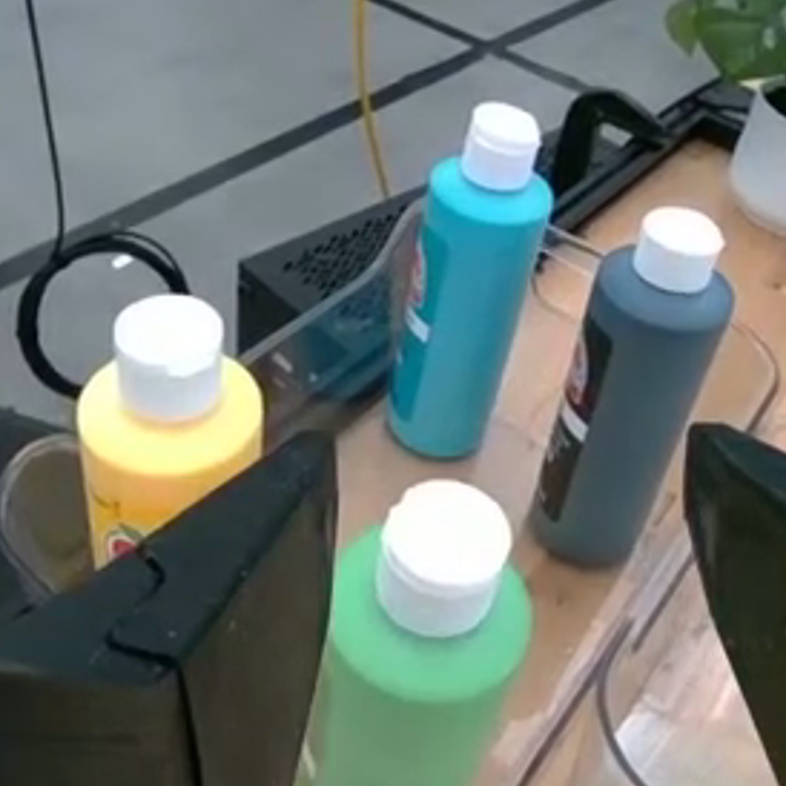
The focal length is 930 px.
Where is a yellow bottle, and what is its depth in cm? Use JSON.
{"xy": [170, 403], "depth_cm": 23.3}
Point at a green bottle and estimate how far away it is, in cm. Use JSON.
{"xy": [431, 600], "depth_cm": 19.3}
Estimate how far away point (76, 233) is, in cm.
192.4
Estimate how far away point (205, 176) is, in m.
2.163
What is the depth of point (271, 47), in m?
2.740
